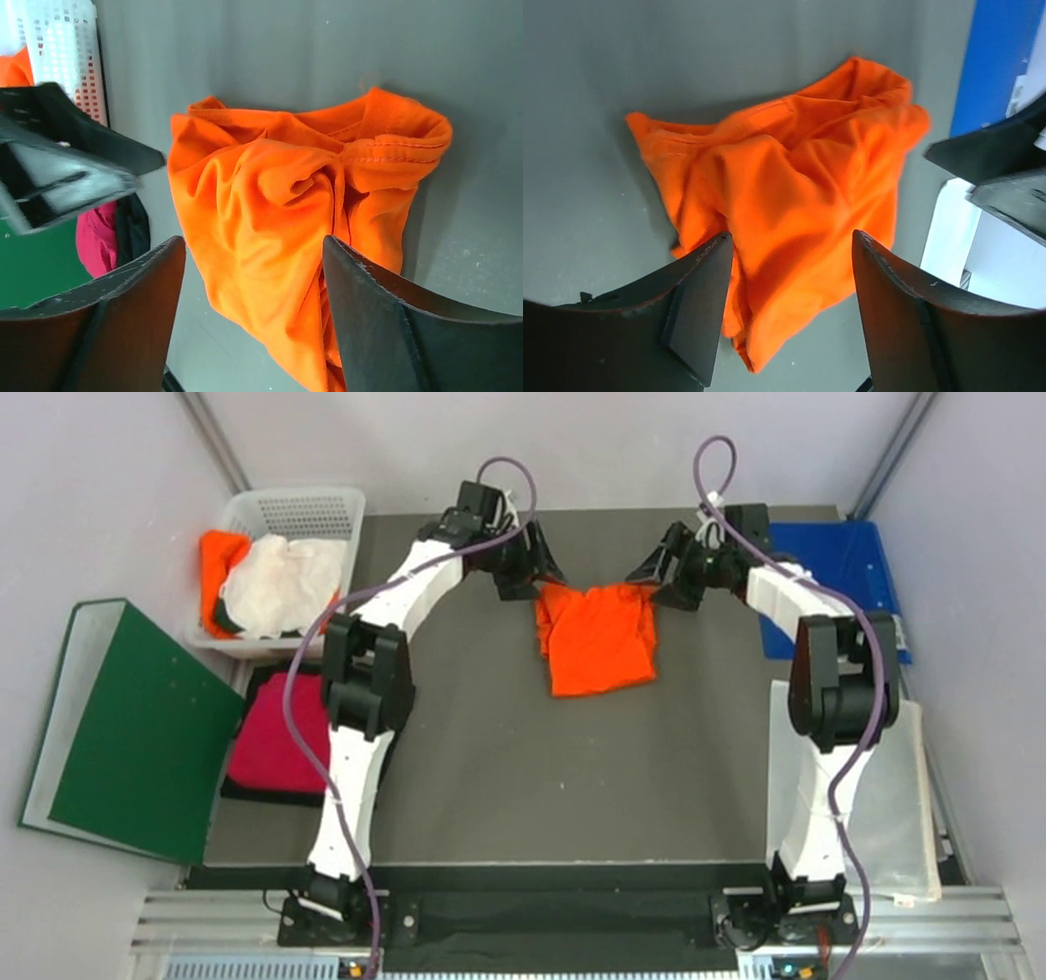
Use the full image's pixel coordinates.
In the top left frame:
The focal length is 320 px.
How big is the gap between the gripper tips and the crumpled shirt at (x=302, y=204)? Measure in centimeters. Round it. 4
